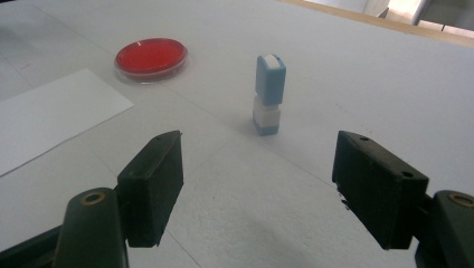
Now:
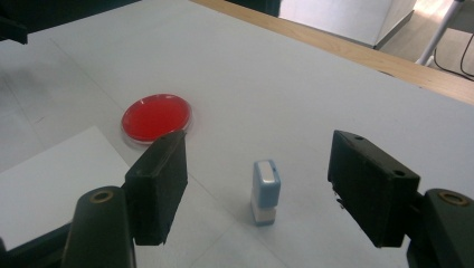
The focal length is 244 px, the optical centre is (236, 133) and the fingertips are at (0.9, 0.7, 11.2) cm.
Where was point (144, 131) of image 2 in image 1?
[140, 66]
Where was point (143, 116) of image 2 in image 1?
[138, 55]
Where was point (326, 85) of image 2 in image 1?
[319, 33]
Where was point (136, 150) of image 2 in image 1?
[131, 85]
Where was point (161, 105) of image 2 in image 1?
[157, 46]
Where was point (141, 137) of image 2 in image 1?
[137, 72]
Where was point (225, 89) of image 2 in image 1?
[219, 37]
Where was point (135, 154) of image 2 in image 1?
[130, 87]
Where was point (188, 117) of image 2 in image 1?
[184, 56]
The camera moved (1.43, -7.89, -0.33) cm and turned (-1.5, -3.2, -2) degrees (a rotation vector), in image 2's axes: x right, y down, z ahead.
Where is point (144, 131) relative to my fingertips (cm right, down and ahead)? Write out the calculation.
Same point in image 1: (140, 66)
Lens distortion: small
Corrected for the turn = (140, 66) rotated by (1.5, 3.2, 2) degrees = (157, 57)
Parallax in y = 57 - 131 = -74 px
Pixels from centre = 57 - 133 = -76 px
Depth = (focal length × move down - pixels from centre × move ahead) / parallax = (244 × (-7.89) - (-76) × (-0.33)) / (-74) = (-1925.16 - 25.08) / (-74) = -1950.24 / (-74) = 26.4 cm
Right of the camera = (x - centre x) × depth / focal length = (144 - 236) × 26.4 / 244 = -10.0 cm
Down from the camera = (y - centre y) × depth / focal length = (131 - 133) × 26.4 / 244 = -0.2 cm
Offset = (right, down, depth) - fingertips = (-10.0, -0.2, 26.4) - (0.9, 0.7, 11.2) = (-10.9, -0.9, 15.2) cm
Between the fingers? no
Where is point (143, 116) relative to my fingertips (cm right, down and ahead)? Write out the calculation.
Same point in image 1: (138, 55)
Lens distortion: small
Corrected for the turn = (138, 55) rotated by (1.5, 3.2, 2) degrees = (156, 46)
Parallax in y = 46 - 116 = -70 px
Pixels from centre = 46 - 133 = -87 px
Depth = (focal length × move down - pixels from centre × move ahead) / parallax = (244 × (-7.89) - (-87) × (-0.33)) / (-70) = (-1925.16 - 28.71) / (-70) = -1953.87 / (-70) = 27.9 cm
Right of the camera = (x - centre x) × depth / focal length = (143 - 236) × 27.9 / 244 = -10.6 cm
Down from the camera = (y - centre y) × depth / focal length = (116 - 133) × 27.9 / 244 = -1.9 cm
Offset = (right, down, depth) - fingertips = (-10.6, -1.9, 27.9) - (0.9, 0.7, 11.2) = (-11.5, -2.6, 16.7) cm
Between the fingers? no
